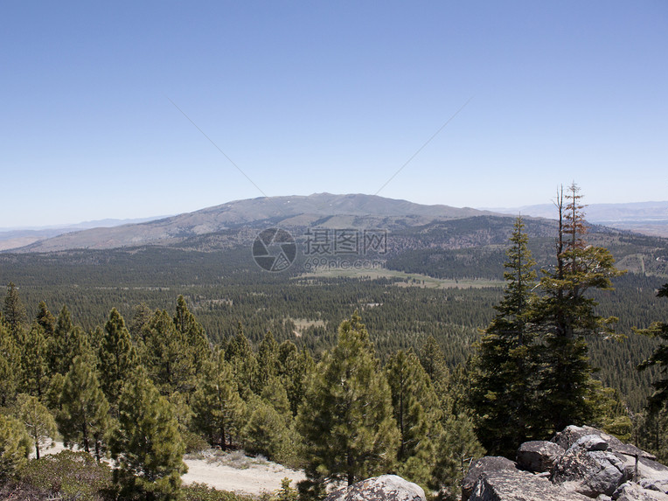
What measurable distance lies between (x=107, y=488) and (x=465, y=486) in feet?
54.3

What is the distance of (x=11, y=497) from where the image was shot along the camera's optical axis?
15537 mm

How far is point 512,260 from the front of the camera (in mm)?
20299

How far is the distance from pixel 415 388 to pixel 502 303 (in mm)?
6758

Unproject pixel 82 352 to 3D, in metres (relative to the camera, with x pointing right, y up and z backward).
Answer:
(-22.96, -9.38, -32.73)

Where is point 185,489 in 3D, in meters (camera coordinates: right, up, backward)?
(-7.59, -12.22, -18.53)

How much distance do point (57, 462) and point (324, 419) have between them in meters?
15.5

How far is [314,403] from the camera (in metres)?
15.3

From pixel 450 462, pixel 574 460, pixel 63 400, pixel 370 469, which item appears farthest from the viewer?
pixel 63 400

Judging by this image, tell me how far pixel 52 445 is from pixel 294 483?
15.2 meters

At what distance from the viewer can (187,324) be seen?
4059 centimetres

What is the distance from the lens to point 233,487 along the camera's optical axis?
22.5 metres

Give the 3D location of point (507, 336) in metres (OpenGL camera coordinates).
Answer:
(9.25, -4.61, -20.09)

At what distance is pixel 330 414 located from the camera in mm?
14950

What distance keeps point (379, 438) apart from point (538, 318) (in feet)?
31.1

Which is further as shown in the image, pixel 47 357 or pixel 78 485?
pixel 47 357

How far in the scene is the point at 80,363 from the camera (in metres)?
22.8

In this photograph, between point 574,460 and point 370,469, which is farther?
point 370,469

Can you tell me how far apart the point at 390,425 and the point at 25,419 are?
2089 centimetres

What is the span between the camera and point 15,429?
16287mm

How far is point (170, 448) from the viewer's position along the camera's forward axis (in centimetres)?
1678

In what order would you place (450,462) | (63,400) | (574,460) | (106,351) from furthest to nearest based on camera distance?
(106,351)
(63,400)
(450,462)
(574,460)
